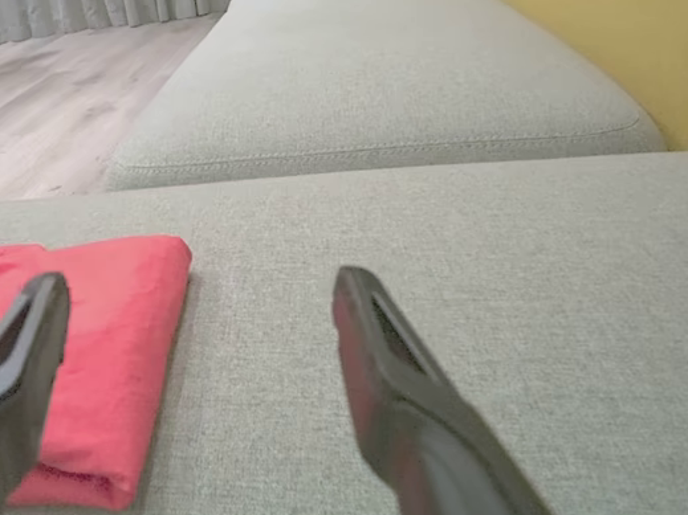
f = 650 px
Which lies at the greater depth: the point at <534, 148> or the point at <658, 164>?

The more distant is the point at <534, 148>.

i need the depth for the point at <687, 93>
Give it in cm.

Somewhere near 66.7cm.

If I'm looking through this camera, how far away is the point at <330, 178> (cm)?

48.0cm.

